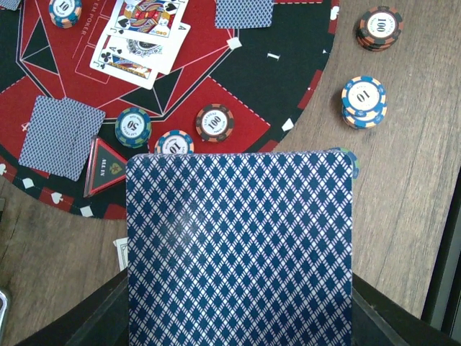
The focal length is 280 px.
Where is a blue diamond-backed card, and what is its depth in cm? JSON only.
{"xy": [240, 237], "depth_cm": 7.4}
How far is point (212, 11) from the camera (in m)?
0.312
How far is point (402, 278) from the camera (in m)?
0.265
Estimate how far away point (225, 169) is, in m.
0.075
